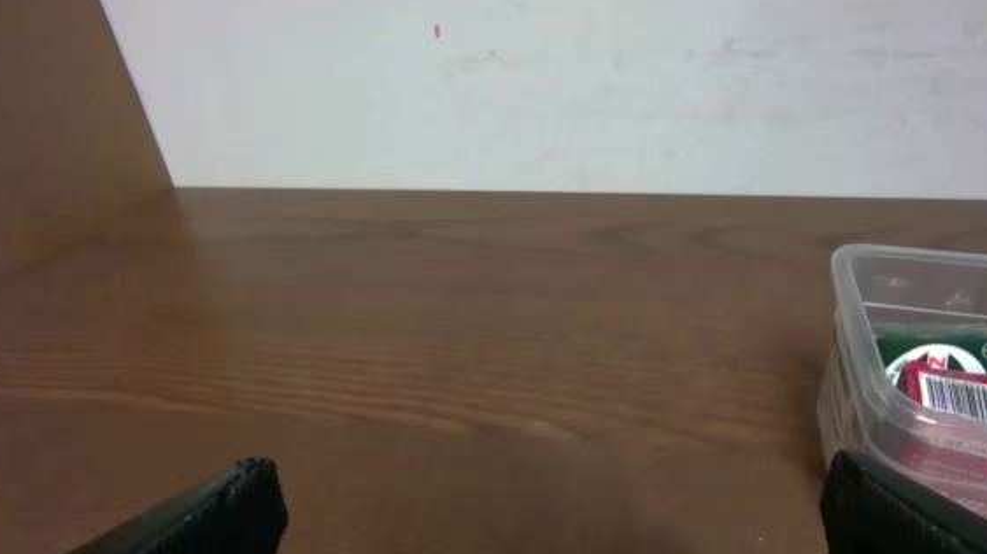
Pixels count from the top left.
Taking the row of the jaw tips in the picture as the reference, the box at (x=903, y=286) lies above it.
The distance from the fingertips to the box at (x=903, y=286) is 11 inches.
